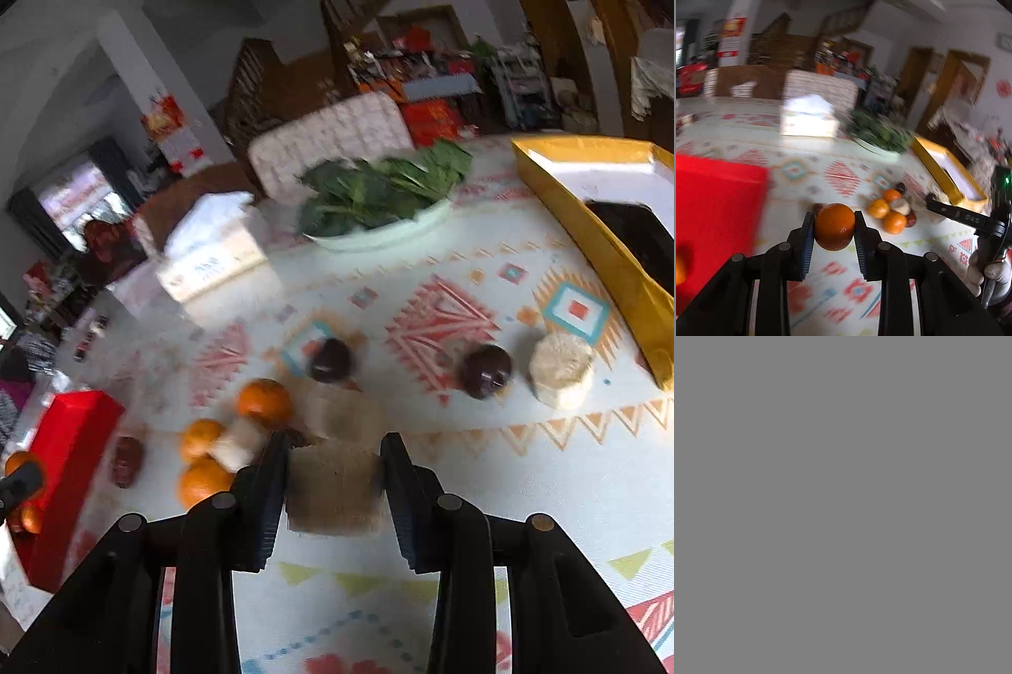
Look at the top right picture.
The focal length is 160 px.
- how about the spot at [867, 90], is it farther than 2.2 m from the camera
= yes
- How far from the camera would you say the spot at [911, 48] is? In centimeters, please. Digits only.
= 285.1
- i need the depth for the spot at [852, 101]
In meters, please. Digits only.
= 0.910
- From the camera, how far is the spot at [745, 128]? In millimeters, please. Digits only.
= 351
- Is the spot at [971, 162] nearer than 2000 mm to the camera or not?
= yes
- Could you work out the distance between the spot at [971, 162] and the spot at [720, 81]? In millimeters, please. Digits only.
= 2034
